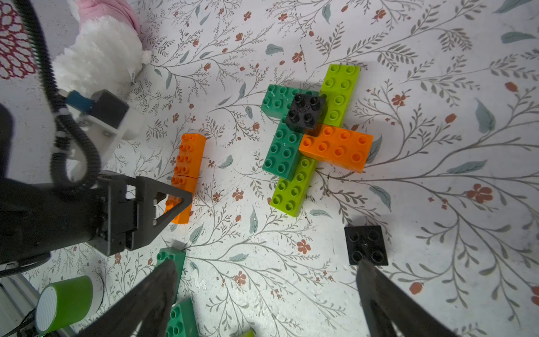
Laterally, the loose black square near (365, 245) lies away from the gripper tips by 3.5 in right.
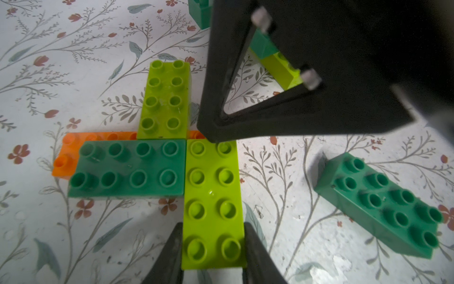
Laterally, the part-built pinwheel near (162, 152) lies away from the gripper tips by 1.3 in left.
